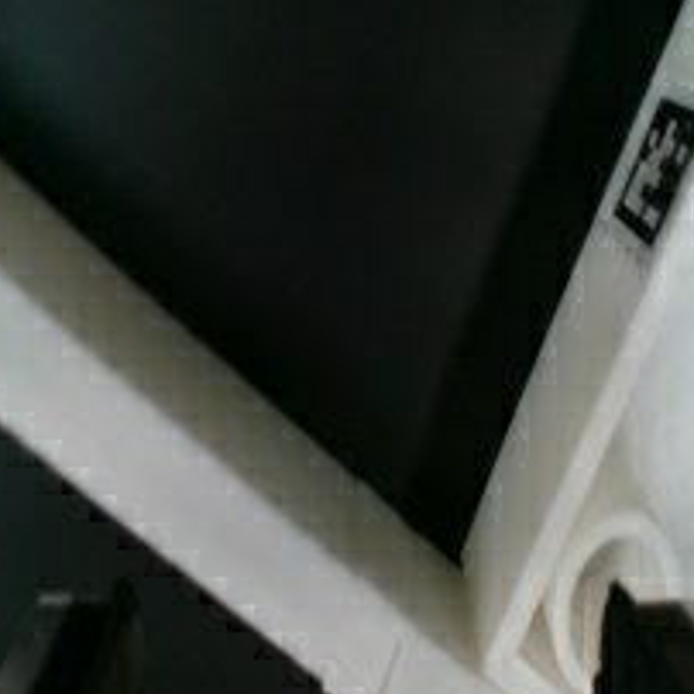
how far is it the surface at (365, 438) to the surface at (80, 520)
Report lengths in centimeters. Tell me briefly.
Answer: 9.1 cm or so.
how far is it the surface at (8, 537) to the surface at (249, 348)
Report lengths in centimeters. Tell me briefly.
Answer: 8.7 cm or so.
how far is it the surface at (565, 369) to the surface at (266, 211)
Report lengths in centimeters. Tell me briefly.
Answer: 8.4 cm or so.
How far does the camera sit from the surface at (8, 537) in centimeters? Tell me briefly.
Answer: 17.2 cm, roughly.
Compare the depth of the surface at (365, 438) and the surface at (63, 441); which is closer to the camera? Tell me briefly.
Answer: The surface at (63, 441) is in front.
the depth at the surface at (565, 369) in centimeters? Tell me briefly.
Answer: 14.4 cm or so.
